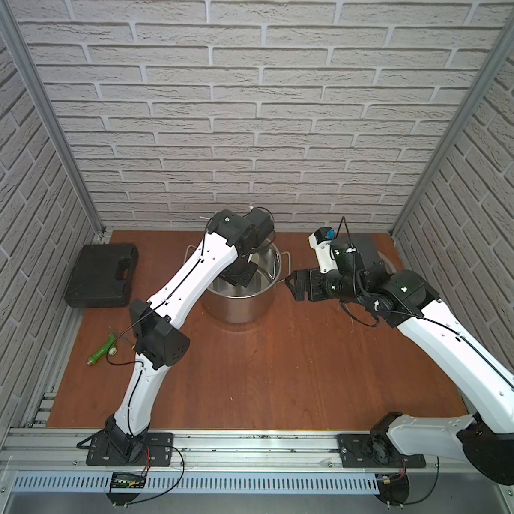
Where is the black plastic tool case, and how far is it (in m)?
(103, 274), 1.020 m
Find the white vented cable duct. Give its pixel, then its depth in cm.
(20, 483), 71.1 cm
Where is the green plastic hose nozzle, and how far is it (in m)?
(104, 348), 0.896 m
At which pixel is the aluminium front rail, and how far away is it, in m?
(195, 451), 0.770 m
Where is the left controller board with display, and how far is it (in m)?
(118, 479), 0.735 m
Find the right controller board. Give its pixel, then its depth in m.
(394, 488), 0.711 m
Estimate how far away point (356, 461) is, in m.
0.741
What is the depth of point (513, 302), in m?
0.741
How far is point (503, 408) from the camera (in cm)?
39.6
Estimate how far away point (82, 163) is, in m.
1.039
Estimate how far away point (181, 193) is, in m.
1.139
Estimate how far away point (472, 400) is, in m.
0.433
